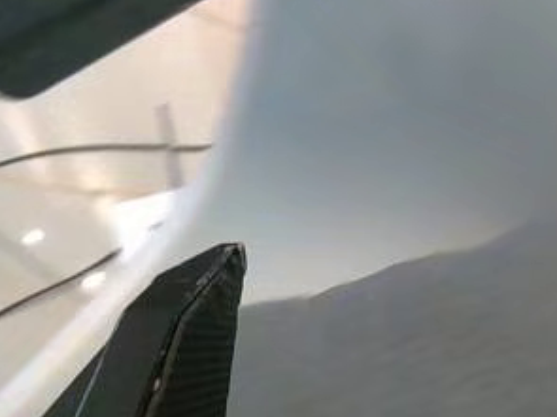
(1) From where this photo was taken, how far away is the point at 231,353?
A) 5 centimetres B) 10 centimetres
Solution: B
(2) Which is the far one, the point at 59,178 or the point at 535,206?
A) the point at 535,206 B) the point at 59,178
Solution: B
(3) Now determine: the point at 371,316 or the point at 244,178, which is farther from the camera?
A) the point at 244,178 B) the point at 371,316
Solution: A
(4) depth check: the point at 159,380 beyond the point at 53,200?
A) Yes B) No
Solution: B
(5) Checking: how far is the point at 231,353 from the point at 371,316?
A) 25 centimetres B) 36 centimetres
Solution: A
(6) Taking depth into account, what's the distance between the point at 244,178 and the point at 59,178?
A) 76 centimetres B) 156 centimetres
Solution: A
